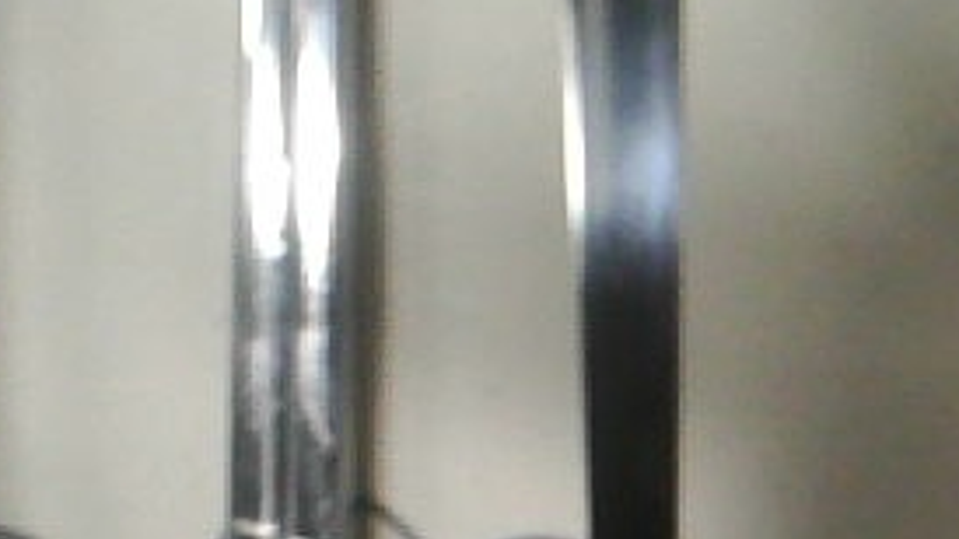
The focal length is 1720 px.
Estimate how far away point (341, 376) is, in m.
0.16
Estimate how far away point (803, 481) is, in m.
0.15
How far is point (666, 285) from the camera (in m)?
0.11
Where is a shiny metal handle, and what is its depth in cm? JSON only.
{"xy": [299, 190], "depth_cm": 15.2}
